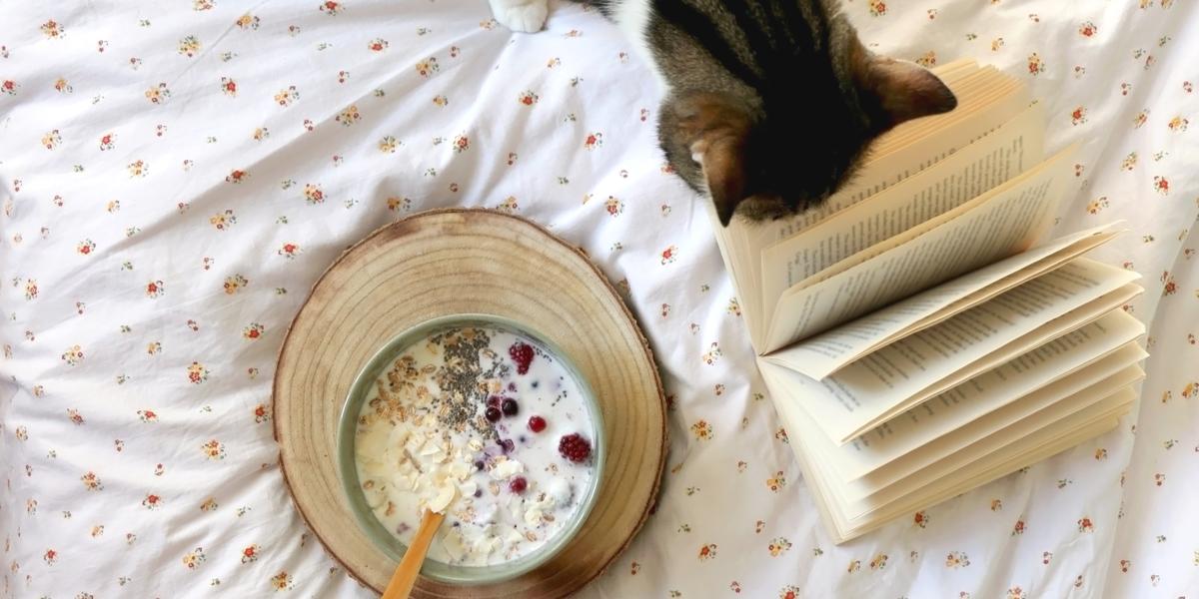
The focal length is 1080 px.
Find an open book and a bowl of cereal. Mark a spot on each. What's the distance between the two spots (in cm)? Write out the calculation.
Open book: pixel (935, 312), depth ≈ 53.5 cm
Bowl of cereal: pixel (472, 445), depth ≈ 58.5 cm
Difference in the image plane ≈ 24.8 cm
Depth difference = 58.5 − 53.5 = 5.0 cm
Straight-line distance = √(difference in the image plane² + depth difference²) = √(24.8² + 5.0²) = 25.3 cm
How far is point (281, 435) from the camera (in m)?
0.614
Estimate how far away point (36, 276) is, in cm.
63.1
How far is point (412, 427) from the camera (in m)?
0.588
